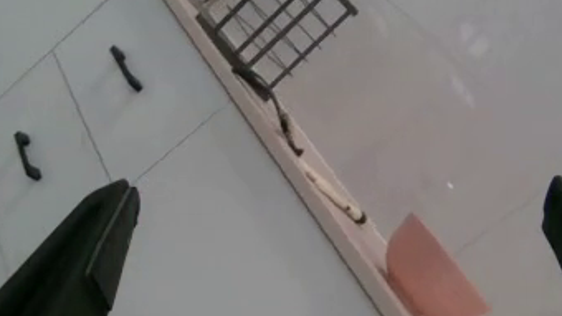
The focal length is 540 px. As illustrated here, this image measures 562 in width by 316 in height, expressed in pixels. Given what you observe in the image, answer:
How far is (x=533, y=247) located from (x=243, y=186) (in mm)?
688

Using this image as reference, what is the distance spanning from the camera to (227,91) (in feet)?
2.65

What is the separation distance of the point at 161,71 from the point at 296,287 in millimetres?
469

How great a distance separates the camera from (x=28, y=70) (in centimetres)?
113.4

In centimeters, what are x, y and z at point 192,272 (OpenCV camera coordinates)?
(-11.6, 15.0, 70.0)

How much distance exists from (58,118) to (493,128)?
925mm

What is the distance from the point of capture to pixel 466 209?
1.19 m

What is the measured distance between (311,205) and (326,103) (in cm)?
88.5

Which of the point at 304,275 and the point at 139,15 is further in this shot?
the point at 139,15

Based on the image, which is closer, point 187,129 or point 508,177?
point 187,129

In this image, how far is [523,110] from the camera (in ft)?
4.02

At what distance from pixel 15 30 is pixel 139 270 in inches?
29.28

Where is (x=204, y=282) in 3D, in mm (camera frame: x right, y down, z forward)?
(-99, 160, 683)

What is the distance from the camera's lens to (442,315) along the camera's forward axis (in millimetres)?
582

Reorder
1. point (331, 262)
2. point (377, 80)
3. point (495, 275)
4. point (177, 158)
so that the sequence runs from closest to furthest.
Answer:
point (331, 262) → point (177, 158) → point (495, 275) → point (377, 80)

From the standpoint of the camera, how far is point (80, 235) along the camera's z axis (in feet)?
0.33

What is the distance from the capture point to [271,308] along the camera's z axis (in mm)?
621

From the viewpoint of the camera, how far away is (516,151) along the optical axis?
1.19m

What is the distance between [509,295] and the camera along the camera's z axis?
1065 millimetres

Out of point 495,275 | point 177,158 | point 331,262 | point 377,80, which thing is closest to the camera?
point 331,262

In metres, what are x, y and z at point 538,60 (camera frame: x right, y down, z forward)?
(0.598, -0.226, 1.256)

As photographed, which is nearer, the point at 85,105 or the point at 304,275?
the point at 304,275

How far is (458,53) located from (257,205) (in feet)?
2.91
